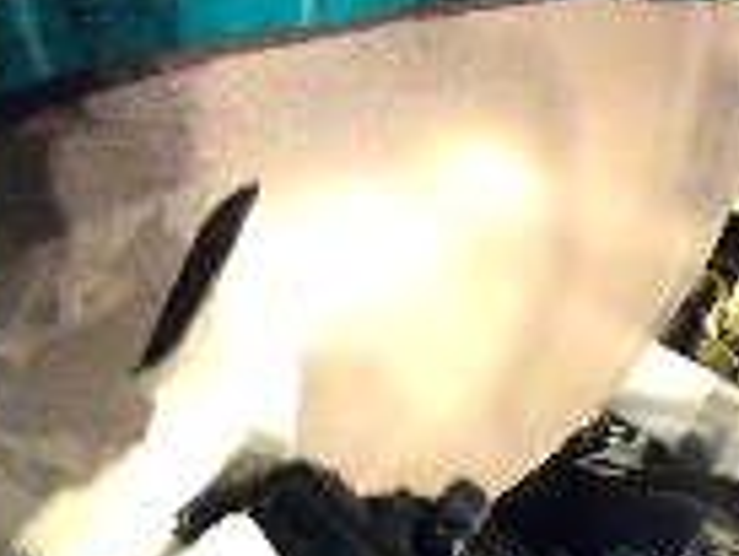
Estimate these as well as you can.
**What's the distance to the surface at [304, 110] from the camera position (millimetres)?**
Around 84 mm

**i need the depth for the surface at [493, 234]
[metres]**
Around 0.132 m

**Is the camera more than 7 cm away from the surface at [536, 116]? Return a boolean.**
True

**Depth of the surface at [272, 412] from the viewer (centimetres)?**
Around 11.9 cm

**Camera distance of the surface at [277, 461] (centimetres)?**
Around 12.9 cm

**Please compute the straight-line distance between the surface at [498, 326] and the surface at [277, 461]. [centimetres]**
Around 9.4 cm

